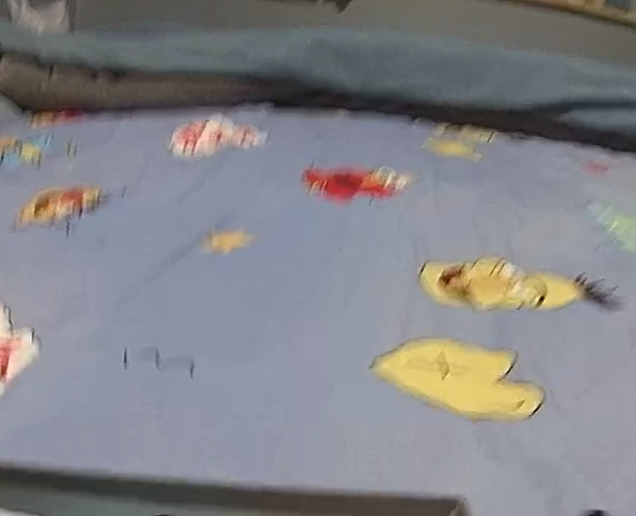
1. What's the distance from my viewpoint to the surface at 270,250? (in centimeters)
49.9 centimeters
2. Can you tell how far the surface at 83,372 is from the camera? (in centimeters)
33.8 centimeters
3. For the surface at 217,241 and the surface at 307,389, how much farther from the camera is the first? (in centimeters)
20.2 centimeters
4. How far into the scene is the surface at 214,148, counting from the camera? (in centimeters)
81.5 centimeters
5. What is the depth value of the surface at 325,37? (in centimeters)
105.8 centimeters
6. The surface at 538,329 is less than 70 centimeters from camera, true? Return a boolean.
true
